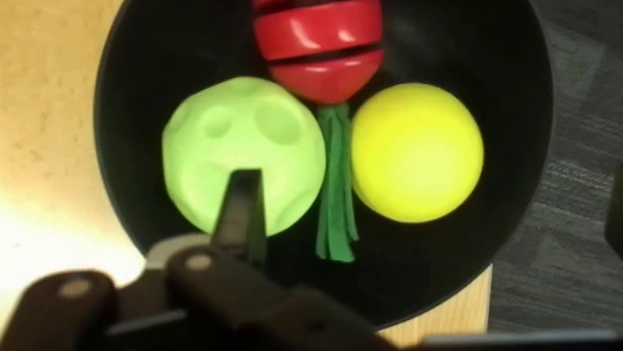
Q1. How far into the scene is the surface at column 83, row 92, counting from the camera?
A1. approximately 0.289 meters

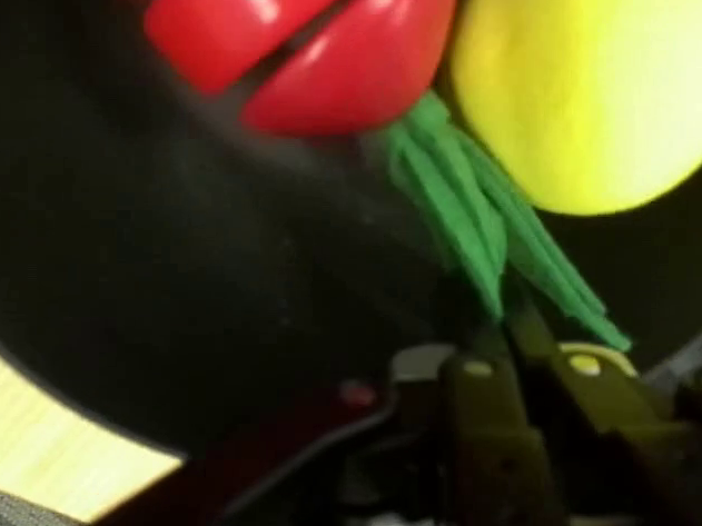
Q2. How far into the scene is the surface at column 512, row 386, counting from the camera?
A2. approximately 0.118 meters

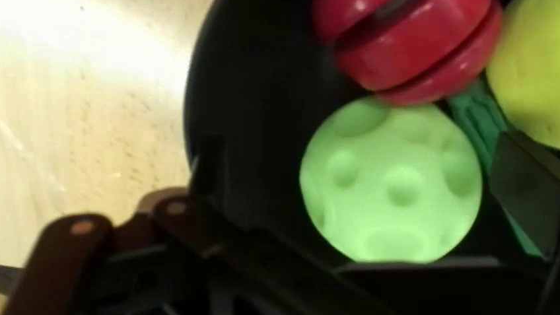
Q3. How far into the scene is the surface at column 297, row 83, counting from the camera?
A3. approximately 0.189 meters

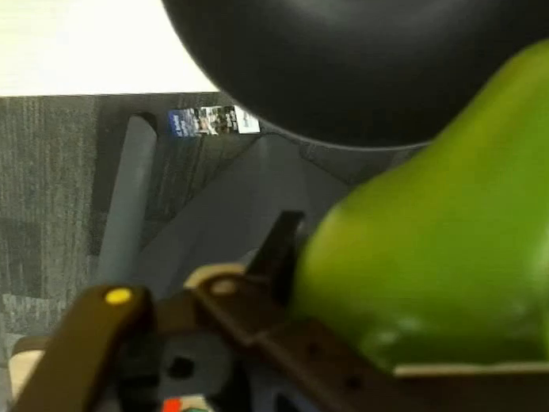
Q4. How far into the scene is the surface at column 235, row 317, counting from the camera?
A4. approximately 0.105 meters

